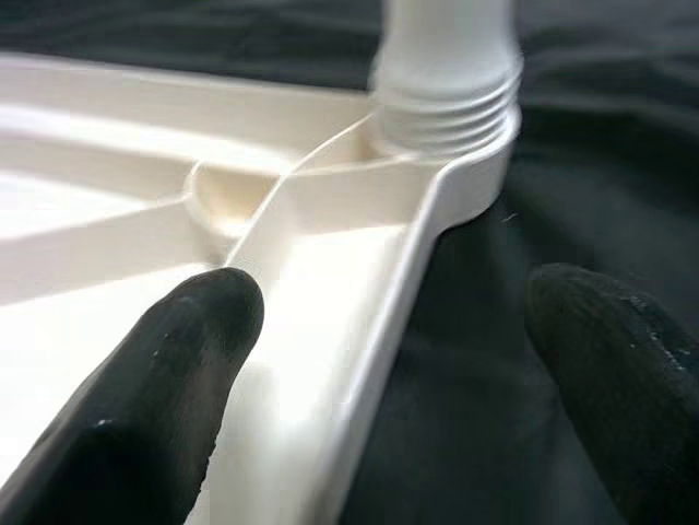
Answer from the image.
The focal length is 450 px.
**Tell me: the surface at (570, 328) or the surface at (624, 89), which is nearer the camera?**
The surface at (570, 328).

**Give me the depth of the surface at (493, 369). Use cm.**
13.7 centimeters.

**how far away is the surface at (412, 450) from the camera in this shot
Use cm.**
12.7 centimeters.

